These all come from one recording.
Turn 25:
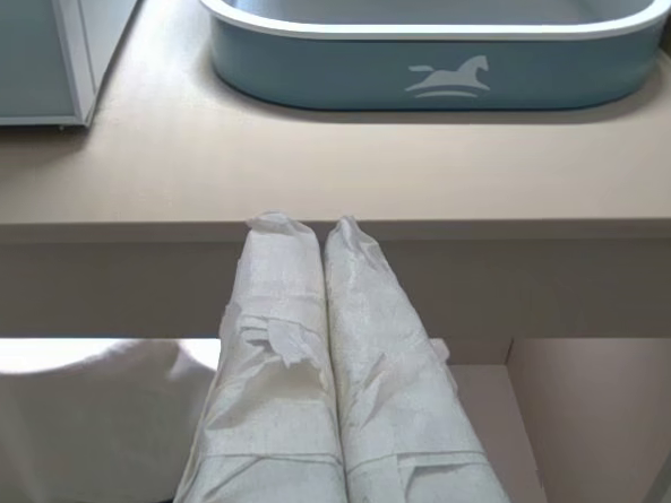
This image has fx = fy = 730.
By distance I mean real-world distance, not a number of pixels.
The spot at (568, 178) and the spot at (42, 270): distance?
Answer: 32.8 cm
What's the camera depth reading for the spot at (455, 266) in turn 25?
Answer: 45.4 cm
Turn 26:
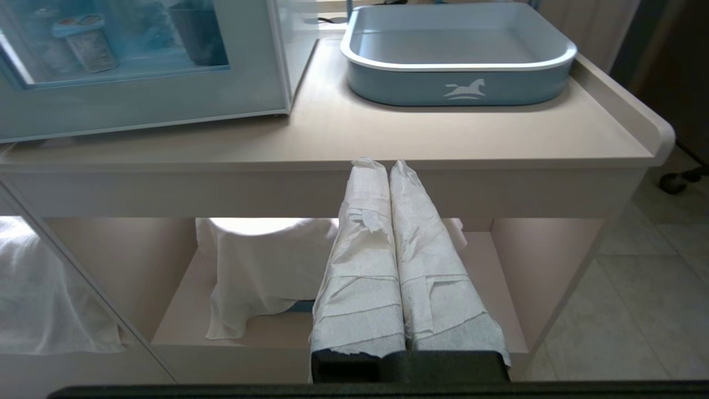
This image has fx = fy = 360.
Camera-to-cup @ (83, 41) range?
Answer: 49.4 cm
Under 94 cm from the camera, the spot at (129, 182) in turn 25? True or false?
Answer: true
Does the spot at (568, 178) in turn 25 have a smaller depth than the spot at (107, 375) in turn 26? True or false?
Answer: true
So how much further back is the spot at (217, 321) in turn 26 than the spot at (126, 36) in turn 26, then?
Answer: 29.4 cm
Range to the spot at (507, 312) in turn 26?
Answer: 81.6 cm
